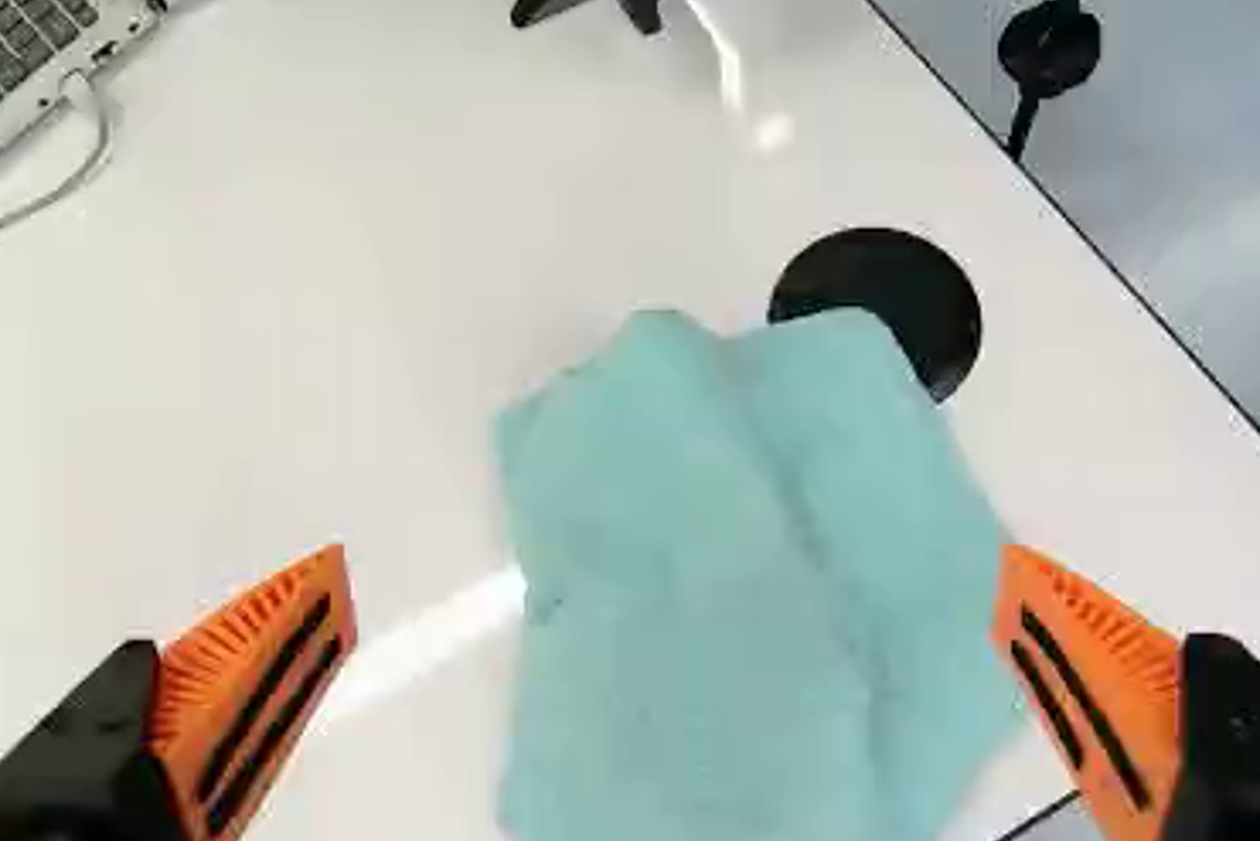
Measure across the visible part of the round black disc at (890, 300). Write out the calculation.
Physical size: about 8.4 cm
Endpoints: (798, 257), (979, 342)
Apparent size = sqrt((979 - 798)^2 + (342 - 257)^2) = 200 px
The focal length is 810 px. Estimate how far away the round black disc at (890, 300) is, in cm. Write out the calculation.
Depth = focal length * physical size / apparent size = 810 * 8.4 / 200 = 34.0 cm
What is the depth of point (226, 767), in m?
0.132
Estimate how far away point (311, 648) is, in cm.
16.5
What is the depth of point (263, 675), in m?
0.144
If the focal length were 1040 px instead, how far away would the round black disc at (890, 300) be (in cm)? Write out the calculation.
Depth = focal length * physical size / apparent size = 1040 * 8.4 / 200 = 43.7 cm
